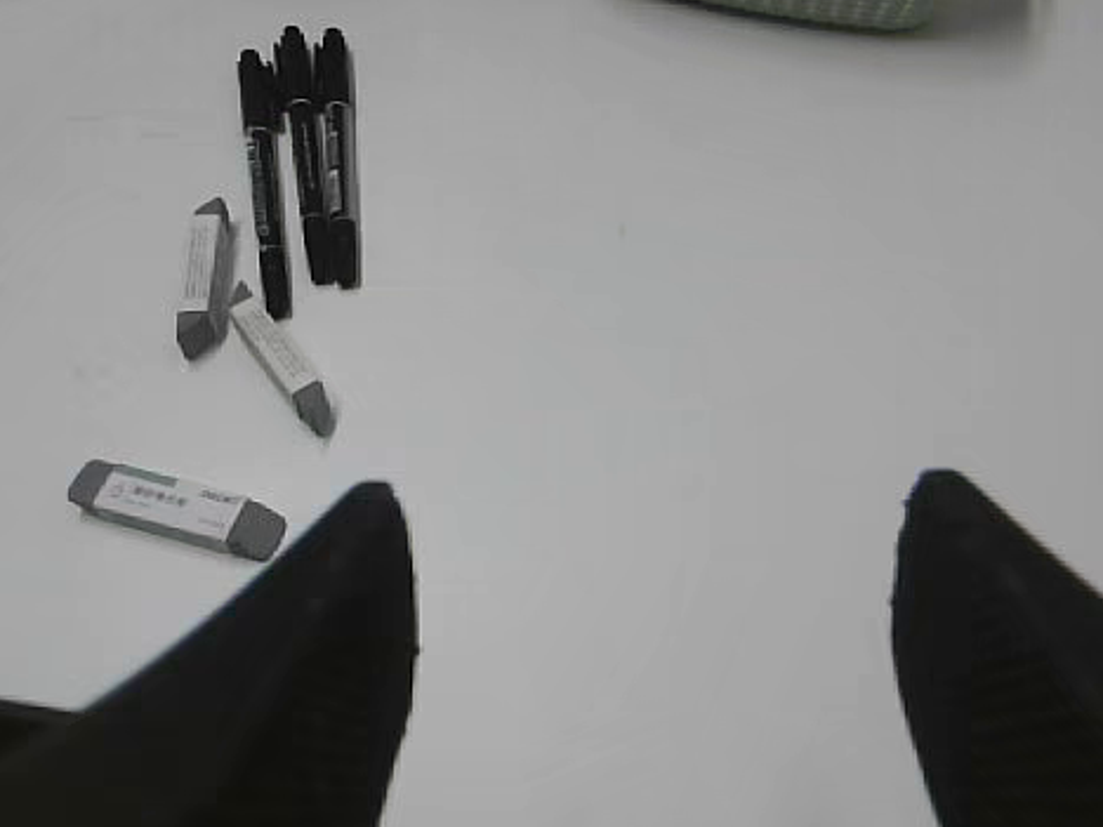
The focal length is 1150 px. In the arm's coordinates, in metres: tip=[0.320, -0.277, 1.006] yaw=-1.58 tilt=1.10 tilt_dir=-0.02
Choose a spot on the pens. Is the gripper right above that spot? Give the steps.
Pens: pixel (307, 161)
Where the gripper would land: below the image
Offset right in the image ≈ -0.127 m
Offset up in the image ≈ 0.272 m
Image right, in the arm's axes = (cos(yaw), sin(yaw)) = (cos(-1.58), sin(-1.58)) = (-0.009, -1.000)
Image up, in the arm's axes = (-sin(yaw), cos(yaw)) = (1.000, -0.009)
Move = offset right * image right + offset up * image up = -0.127 * (-0.009, -1.000) + 0.272 * (1.000, -0.009) = (0.273, 0.125) m
New position = tip + move = (0.320, -0.277) + (0.273, 0.125) = (0.593, -0.152) m
Length of the move = sqrt(0.273^2 + 0.125^2) = 0.300 m
Lined up (within 0.02 m)? 0.300 >= 0.02, so no
